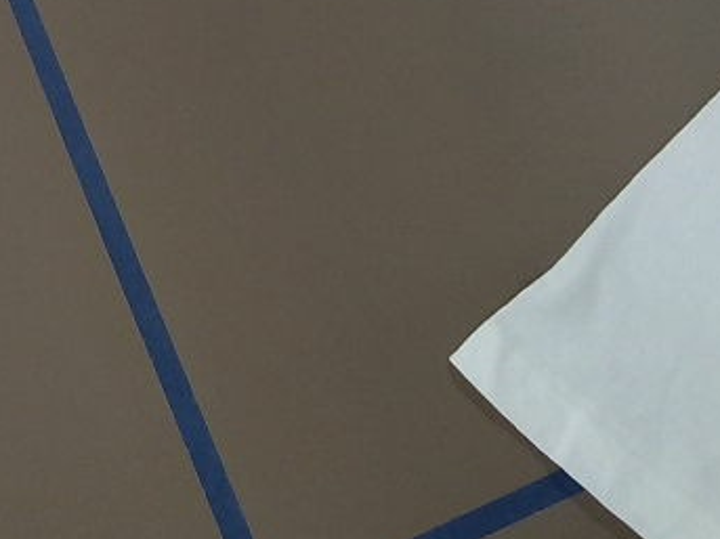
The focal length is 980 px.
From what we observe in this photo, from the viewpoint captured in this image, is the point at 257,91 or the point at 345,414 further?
the point at 257,91

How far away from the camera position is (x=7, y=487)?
0.362m

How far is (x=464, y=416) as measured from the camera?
36.3 centimetres

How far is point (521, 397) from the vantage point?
14.28 inches

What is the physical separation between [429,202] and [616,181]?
7.2 cm

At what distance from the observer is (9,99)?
1.294 ft

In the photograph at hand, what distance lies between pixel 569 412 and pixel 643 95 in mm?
128

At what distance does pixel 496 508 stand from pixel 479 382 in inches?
1.76

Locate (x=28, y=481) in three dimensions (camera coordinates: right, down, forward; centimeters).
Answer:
(-12.3, 7.9, 36.2)

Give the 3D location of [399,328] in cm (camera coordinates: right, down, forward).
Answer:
(1.5, 2.2, 37.0)

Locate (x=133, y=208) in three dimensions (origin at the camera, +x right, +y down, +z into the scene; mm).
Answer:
(-90, -24, 383)

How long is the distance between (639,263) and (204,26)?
197 millimetres

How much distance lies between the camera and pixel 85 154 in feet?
1.274

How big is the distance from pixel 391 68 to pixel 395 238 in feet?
0.232

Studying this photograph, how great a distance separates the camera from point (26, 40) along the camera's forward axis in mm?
400

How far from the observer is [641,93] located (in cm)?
38.7

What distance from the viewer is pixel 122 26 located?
0.400 meters

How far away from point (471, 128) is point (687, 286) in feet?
0.330

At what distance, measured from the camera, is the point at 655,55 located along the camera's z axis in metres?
0.390

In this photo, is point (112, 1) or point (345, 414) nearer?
point (345, 414)

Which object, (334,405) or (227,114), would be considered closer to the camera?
(334,405)
